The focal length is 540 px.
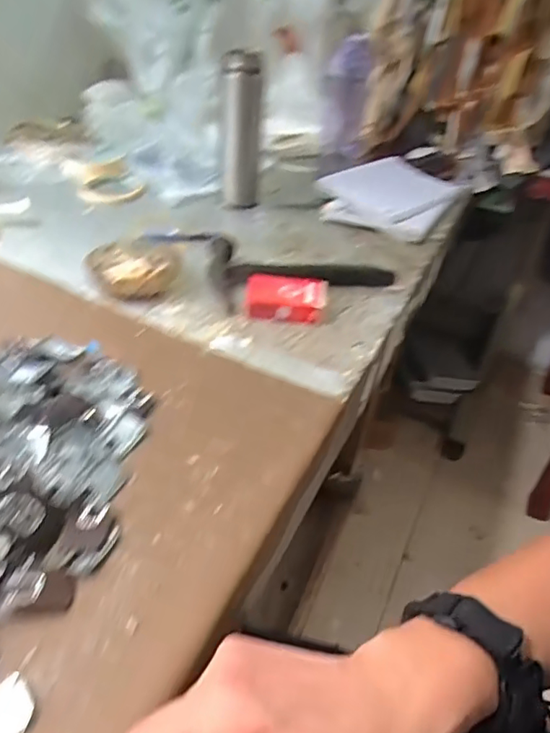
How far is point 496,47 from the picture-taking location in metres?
0.849

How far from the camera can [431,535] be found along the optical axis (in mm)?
1247

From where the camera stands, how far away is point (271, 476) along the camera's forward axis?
1.442 ft

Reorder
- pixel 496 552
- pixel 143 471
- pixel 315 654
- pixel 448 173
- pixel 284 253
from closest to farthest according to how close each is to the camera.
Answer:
1. pixel 315 654
2. pixel 143 471
3. pixel 284 253
4. pixel 448 173
5. pixel 496 552

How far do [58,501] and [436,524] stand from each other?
1066 mm

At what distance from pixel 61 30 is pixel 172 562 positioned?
1.016 m

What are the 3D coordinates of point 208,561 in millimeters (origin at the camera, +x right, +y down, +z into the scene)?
(-46, 135, 376)

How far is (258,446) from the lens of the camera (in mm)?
460

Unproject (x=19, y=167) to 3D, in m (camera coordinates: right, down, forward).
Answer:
(-0.410, -0.319, 0.871)

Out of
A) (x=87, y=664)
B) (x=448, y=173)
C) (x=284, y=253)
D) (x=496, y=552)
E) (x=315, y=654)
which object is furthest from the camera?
(x=496, y=552)

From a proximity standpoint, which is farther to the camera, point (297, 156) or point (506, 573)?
point (297, 156)

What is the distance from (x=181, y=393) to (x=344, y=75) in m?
0.670

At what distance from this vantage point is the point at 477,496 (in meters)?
1.386

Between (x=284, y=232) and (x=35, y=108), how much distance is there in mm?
622

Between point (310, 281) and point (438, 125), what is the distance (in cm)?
61.0

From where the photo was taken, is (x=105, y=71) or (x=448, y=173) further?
(x=105, y=71)

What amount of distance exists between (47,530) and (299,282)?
38.5 centimetres

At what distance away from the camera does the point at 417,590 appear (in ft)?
3.826

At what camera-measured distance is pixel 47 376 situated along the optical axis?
496mm

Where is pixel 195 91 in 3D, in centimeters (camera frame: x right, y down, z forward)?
(-16.3, -56.8, 112.5)

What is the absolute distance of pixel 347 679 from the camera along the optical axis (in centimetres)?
24.6

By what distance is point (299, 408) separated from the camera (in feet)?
1.632
